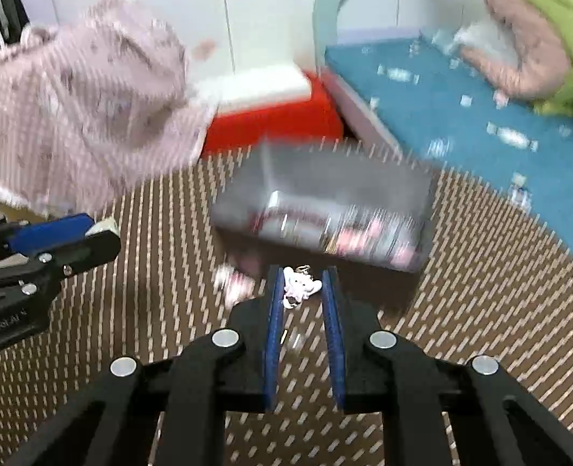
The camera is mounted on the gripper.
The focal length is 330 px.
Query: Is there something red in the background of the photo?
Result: Yes, there is a red object in the background.
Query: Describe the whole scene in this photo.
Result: A gripper with dark fingers reaches over a dark surface covered in rows of pale dots, with a small whitish object near its fingertips. Beyond it sits an open grey box with small pinkish items inside, and part of another black device shows at the left. The background is blurry, with a red and white object and a blue surface.
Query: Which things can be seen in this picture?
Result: In view are dark gripper fingers, an open grey box with small pinkish items, a dotted dark surface, small pale objects, part of a black device, a red and white object and a blue surface.
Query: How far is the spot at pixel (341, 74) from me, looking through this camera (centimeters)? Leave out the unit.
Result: 117.0
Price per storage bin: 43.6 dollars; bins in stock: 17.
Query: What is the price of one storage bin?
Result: One storage bin costs 43.6 dollars.
